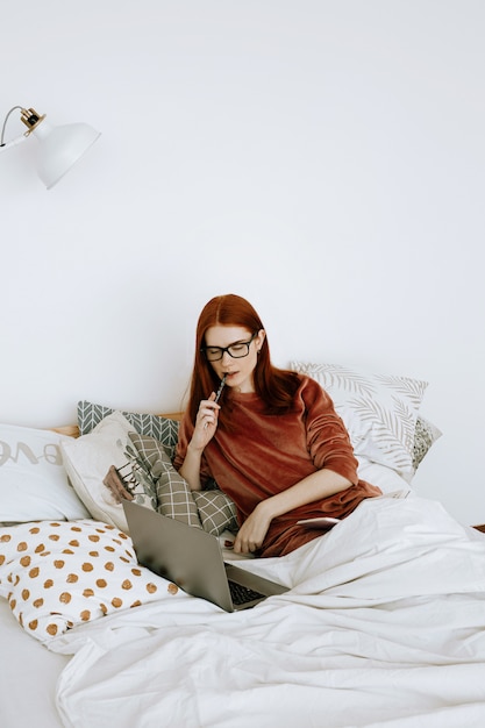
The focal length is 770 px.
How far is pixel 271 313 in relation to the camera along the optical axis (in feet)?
8.57

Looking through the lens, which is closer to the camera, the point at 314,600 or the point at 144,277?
the point at 314,600

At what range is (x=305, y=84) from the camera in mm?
2572

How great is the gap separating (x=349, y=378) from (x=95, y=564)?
4.00 feet

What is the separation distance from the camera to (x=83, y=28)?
2.16 metres

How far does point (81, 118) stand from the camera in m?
2.18

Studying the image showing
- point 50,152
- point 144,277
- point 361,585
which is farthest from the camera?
point 144,277

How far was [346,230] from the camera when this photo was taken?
8.98ft

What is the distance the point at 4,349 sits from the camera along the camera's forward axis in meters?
2.15

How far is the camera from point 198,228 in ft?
7.95

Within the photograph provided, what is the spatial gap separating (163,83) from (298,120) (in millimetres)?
500

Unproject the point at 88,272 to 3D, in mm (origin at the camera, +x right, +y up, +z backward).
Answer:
(-445, 265, -2244)

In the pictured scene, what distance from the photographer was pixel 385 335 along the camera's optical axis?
2.89 meters

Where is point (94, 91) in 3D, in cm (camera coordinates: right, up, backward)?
(-42, 77, -219)

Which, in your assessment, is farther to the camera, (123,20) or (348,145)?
(348,145)

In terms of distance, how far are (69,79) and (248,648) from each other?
5.25 ft

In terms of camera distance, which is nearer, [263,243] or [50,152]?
[50,152]

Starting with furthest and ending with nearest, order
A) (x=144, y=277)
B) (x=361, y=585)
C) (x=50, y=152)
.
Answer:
(x=144, y=277), (x=50, y=152), (x=361, y=585)

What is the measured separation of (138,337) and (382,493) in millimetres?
861

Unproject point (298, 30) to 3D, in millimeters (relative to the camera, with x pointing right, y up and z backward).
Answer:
(183, 1091, -2533)

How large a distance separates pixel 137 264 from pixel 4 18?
745 mm

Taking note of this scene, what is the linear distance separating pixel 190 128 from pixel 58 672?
5.37ft

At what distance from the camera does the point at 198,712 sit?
3.69ft
